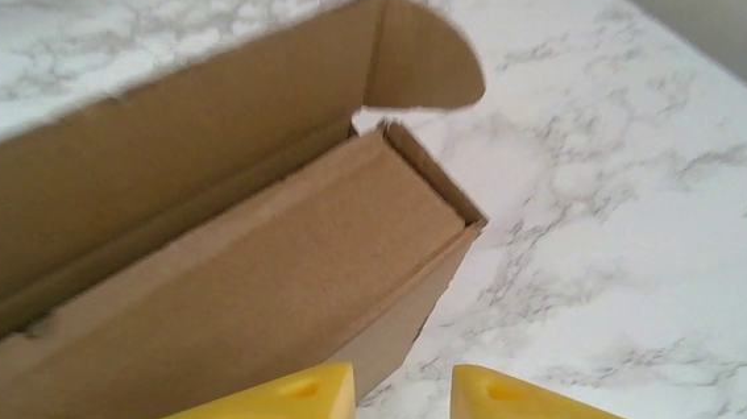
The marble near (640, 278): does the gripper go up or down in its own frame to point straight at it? Shift down.
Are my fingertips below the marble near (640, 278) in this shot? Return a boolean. True.
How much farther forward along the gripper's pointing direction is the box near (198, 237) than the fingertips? Approx. 5.4 centimeters.
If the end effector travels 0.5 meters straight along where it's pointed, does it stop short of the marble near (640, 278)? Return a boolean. False
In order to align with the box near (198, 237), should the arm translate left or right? Looks like left.
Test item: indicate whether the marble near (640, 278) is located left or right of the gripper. Right for the marble near (640, 278).
